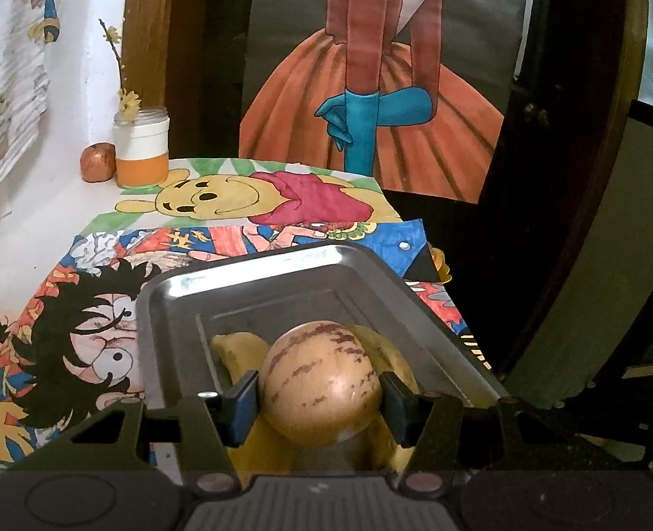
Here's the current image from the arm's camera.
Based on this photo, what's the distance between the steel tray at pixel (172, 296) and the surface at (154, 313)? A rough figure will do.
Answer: 3 centimetres
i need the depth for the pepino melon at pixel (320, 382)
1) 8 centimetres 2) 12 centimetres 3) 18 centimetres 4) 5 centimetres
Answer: 2)
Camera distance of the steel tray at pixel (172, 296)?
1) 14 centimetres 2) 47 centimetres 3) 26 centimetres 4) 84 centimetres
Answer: 3)
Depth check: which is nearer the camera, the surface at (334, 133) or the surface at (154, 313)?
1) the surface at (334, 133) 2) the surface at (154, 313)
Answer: 2)
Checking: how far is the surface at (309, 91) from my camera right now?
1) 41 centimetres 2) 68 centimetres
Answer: 2)
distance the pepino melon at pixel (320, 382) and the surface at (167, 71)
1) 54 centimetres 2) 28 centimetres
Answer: 1)
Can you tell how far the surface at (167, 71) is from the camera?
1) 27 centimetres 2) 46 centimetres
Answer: 2)
